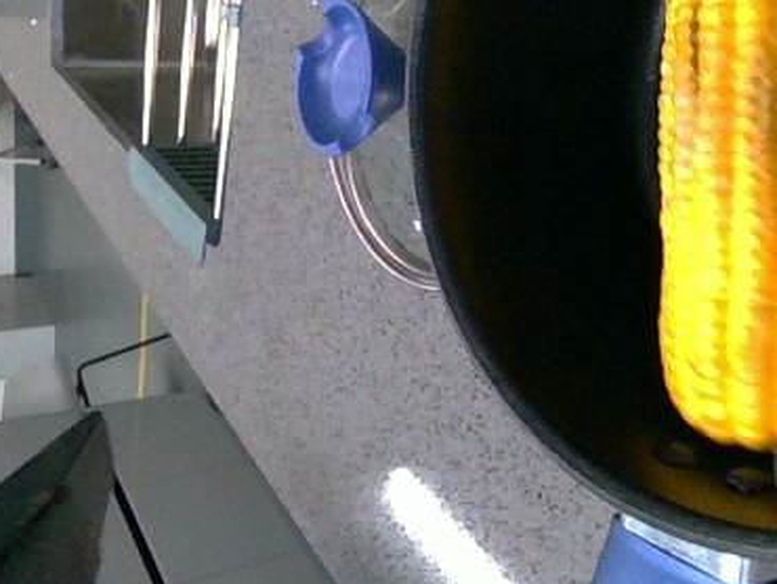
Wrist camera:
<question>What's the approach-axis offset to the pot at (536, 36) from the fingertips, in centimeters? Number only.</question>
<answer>14.9</answer>
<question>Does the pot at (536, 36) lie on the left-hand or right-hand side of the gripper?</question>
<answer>right</answer>
